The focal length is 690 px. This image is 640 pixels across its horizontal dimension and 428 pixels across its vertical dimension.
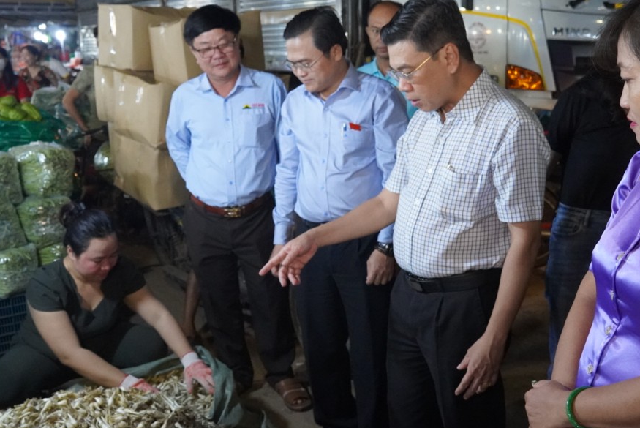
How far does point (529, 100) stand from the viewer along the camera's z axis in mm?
4416

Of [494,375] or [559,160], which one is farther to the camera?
[559,160]

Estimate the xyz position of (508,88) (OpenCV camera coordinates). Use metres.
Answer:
(1.21, -0.80, 4.44)

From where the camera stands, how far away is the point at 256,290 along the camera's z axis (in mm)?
3620

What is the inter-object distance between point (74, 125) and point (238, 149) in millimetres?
3037

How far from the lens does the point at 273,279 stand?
141 inches

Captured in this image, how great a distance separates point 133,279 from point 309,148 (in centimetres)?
111

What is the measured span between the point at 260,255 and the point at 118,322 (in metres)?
0.77

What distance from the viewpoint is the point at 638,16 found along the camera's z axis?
118 cm

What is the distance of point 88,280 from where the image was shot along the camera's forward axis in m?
3.20

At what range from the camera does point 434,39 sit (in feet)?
6.70

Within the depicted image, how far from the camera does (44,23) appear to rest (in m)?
16.0

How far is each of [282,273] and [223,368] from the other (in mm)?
1147

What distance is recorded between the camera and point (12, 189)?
13.1ft

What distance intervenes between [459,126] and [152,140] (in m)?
2.70

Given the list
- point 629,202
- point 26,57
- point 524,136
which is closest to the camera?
point 629,202

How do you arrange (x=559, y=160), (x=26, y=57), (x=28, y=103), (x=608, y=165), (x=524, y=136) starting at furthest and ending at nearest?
(x=26, y=57)
(x=28, y=103)
(x=559, y=160)
(x=608, y=165)
(x=524, y=136)

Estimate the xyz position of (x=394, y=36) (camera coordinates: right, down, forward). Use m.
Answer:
(0.22, -0.53, 2.09)

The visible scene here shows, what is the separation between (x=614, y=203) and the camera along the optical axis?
144cm

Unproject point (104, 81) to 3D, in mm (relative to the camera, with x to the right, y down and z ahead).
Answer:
(-1542, -949, 4986)

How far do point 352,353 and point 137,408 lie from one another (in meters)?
0.96

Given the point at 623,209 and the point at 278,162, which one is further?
the point at 278,162

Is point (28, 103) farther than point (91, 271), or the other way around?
point (28, 103)
